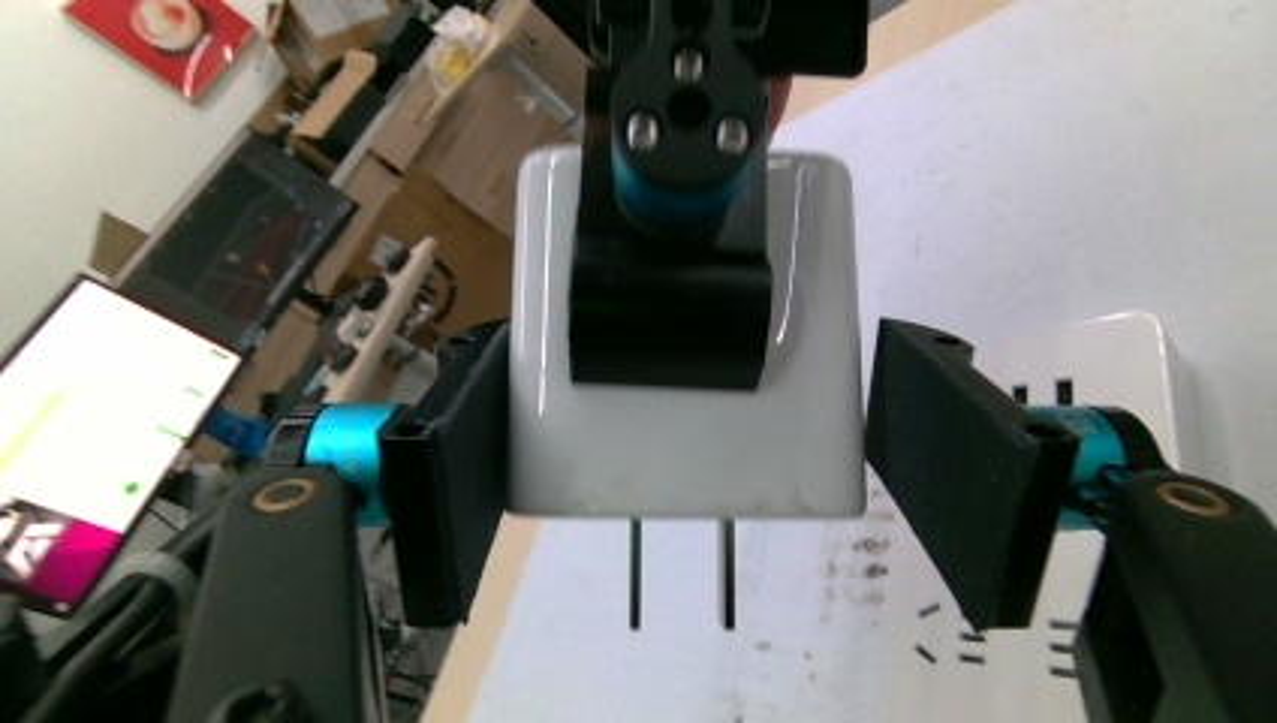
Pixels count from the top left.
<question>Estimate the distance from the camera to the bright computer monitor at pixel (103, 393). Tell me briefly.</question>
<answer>Estimated at 150.4 centimetres.</answer>
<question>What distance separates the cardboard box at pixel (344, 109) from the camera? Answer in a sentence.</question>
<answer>The camera is 273.0 centimetres from the cardboard box at pixel (344, 109).</answer>
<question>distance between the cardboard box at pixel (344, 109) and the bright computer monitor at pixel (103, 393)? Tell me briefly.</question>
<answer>Roughly 166.8 centimetres in a straight line.</answer>
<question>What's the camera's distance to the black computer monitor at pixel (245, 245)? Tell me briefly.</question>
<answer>211.1 centimetres or so.</answer>
